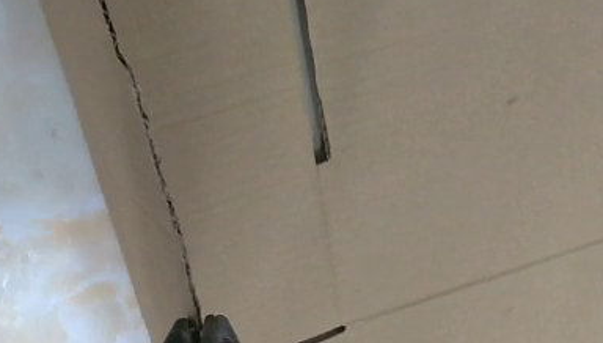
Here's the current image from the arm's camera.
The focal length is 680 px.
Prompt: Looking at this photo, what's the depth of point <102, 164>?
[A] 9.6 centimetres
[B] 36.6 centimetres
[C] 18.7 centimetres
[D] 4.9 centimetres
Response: C

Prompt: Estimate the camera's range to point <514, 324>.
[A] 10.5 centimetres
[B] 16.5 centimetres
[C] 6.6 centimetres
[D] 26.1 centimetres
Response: D

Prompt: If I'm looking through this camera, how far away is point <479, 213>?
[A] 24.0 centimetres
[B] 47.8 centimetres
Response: A

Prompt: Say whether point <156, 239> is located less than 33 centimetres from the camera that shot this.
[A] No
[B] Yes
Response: B

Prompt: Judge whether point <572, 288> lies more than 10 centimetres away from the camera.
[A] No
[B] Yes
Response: B

